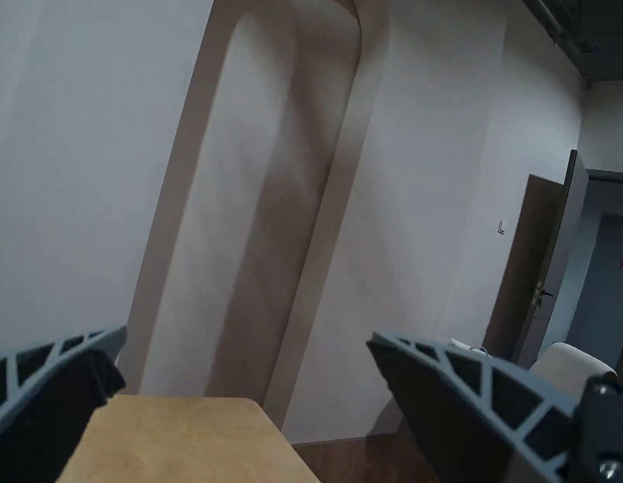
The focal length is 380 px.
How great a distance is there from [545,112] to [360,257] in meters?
2.336

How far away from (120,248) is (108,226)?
8.4cm

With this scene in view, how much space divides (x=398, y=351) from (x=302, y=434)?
1.913m

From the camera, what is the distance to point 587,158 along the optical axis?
3372 mm

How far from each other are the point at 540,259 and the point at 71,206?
349.5cm

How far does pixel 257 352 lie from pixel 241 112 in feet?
3.604

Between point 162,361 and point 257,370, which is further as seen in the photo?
point 257,370

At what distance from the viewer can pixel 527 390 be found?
77 millimetres

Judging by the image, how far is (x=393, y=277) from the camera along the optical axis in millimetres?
1933

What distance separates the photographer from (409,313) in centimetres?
206.5

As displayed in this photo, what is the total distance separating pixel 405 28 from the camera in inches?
66.18

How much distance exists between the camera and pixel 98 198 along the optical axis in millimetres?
1081

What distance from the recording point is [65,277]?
1.068 meters

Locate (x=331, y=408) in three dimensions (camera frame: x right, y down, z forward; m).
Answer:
(0.111, 0.822, 1.867)

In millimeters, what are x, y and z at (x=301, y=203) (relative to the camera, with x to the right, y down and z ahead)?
(-39, -171, 1762)

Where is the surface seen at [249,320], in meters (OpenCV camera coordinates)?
(-0.275, 0.369, 1.727)

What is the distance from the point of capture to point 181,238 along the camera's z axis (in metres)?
1.464

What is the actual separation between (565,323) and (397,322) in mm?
3851

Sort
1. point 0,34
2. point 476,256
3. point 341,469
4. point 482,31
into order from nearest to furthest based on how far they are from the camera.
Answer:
point 0,34
point 341,469
point 482,31
point 476,256

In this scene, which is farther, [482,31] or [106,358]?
[482,31]

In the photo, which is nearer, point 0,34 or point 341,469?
point 0,34

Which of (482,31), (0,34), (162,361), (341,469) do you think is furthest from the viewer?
(482,31)

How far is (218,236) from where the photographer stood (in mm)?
1553
